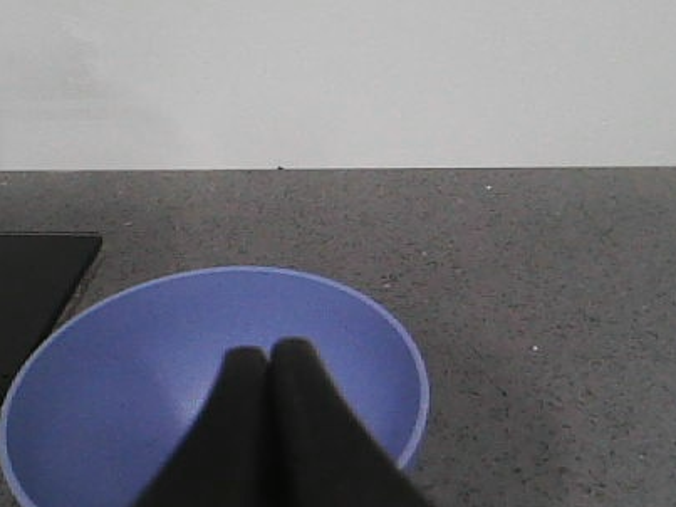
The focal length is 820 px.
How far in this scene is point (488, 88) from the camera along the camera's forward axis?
1.861ft

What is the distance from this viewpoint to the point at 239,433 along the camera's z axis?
0.089 m

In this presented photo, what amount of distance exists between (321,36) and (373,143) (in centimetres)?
8.8

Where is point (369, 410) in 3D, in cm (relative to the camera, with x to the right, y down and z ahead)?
(1.2, 6.2, 33.9)

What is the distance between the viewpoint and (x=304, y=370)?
0.342 feet

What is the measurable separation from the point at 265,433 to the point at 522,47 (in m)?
0.505

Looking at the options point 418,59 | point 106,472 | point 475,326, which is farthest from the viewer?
point 418,59

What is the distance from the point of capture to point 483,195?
0.558 m

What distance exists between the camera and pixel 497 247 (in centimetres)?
50.6

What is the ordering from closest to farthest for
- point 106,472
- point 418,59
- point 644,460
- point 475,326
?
1. point 106,472
2. point 644,460
3. point 475,326
4. point 418,59

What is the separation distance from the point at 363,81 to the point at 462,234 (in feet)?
0.435

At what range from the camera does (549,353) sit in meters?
0.421

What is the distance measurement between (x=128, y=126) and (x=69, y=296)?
0.170m

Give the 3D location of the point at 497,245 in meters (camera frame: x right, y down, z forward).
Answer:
(0.096, -0.005, 0.507)

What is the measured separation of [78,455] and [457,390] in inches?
6.92

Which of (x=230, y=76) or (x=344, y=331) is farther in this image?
(x=230, y=76)

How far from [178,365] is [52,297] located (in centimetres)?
14.3

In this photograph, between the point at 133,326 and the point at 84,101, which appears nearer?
the point at 133,326

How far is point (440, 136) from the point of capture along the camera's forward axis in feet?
1.931

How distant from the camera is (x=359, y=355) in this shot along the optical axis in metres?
0.343

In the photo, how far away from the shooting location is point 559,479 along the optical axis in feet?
1.159

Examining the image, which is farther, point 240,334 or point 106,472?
point 240,334

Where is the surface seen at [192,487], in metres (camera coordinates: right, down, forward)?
(-0.014, 0.022, 0.079)
